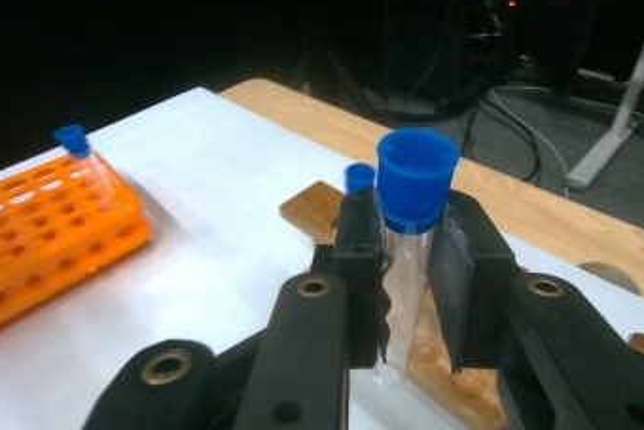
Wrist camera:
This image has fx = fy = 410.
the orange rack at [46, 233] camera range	12 inches
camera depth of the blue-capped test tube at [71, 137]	11 inches
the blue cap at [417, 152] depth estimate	3 inches
